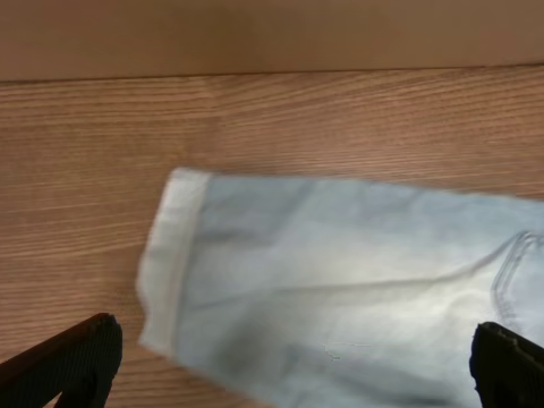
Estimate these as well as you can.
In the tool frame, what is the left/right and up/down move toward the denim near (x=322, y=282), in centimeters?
right by 2.2 cm; down by 14.5 cm

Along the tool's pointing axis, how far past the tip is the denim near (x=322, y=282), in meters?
0.208 m

